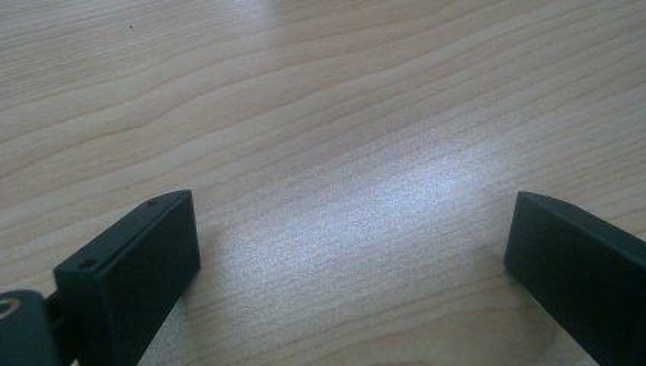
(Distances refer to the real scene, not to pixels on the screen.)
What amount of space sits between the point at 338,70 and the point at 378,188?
54 millimetres

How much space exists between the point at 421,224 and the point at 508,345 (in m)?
0.040

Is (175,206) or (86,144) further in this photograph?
(86,144)

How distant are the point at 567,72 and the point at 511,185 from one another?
0.064 meters

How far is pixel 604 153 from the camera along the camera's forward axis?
118 mm

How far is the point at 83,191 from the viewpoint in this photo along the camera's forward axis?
11.0 cm

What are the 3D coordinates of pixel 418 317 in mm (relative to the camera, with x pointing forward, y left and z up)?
(94, -27, -38)

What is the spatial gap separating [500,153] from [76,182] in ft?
0.485

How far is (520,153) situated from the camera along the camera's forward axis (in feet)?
0.387

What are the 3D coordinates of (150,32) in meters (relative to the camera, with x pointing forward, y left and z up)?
(0.145, 0.076, 0.066)

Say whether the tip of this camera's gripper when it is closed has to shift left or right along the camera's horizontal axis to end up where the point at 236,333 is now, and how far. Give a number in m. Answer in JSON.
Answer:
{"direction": "left", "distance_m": 0.033}

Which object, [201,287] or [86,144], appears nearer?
[201,287]

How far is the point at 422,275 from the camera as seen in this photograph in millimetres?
99

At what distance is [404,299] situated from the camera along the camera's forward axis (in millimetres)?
96

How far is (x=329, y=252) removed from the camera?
0.334ft

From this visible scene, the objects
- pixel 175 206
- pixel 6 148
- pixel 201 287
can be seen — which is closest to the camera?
pixel 175 206

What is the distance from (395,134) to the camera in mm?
121

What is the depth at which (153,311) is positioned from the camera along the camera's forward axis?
6.7cm

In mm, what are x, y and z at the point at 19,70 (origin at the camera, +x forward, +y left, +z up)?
(135, 124, 46)

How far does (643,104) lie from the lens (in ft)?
0.421

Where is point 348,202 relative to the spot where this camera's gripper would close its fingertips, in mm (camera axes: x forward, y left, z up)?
(-4, 1, 1)

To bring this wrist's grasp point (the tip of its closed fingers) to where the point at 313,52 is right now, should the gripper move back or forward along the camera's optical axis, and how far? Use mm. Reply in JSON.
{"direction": "forward", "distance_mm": 26}

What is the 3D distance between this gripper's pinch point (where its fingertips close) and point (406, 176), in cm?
2.1

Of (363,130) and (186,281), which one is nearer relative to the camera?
(186,281)

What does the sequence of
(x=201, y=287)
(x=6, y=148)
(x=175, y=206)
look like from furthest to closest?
(x=6, y=148) > (x=201, y=287) > (x=175, y=206)

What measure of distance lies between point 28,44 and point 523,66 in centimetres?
21.1

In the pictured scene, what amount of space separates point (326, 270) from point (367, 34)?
10.4cm
